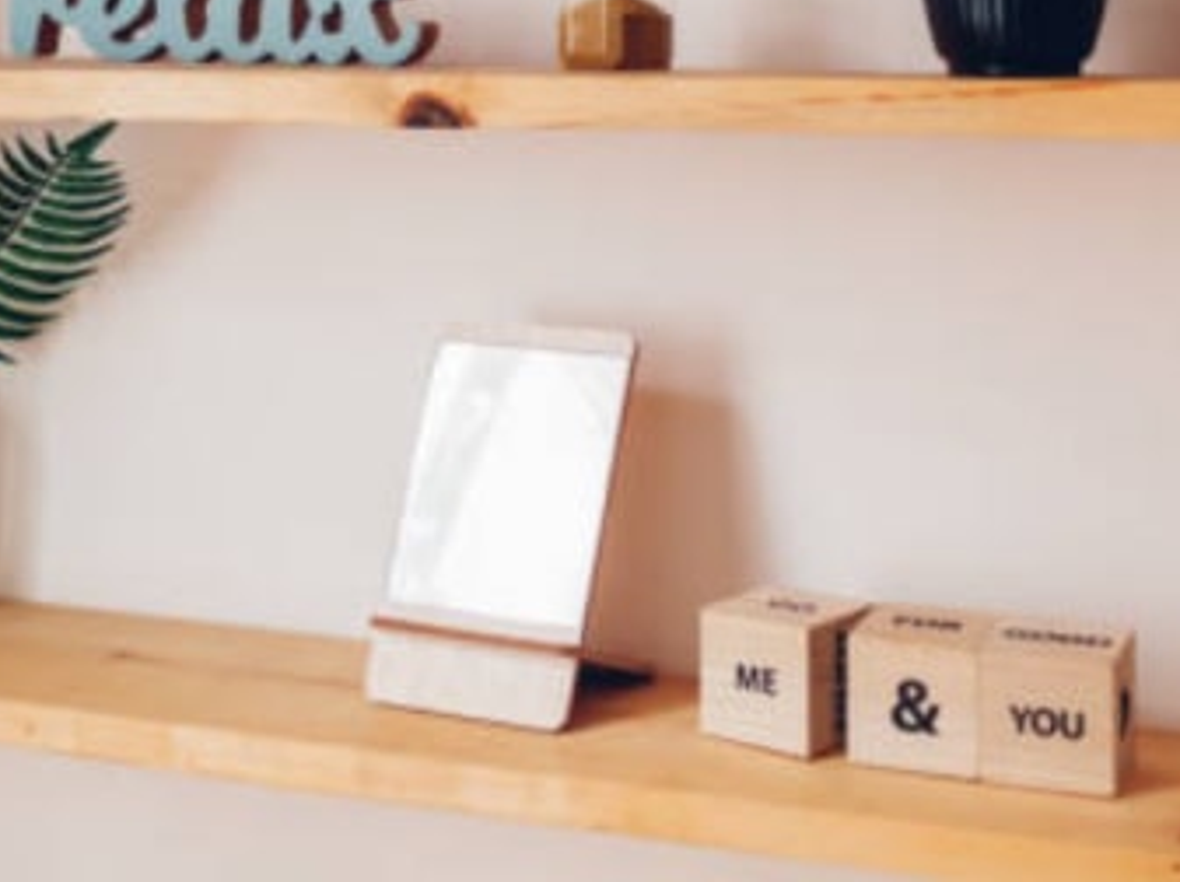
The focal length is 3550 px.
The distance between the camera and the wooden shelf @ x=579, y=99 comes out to 5.9 feet.
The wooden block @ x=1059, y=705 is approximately 0.3 feet in width.
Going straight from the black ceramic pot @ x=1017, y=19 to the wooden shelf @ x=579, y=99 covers 0.7 feet.
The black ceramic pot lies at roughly 5.7 feet from the camera.
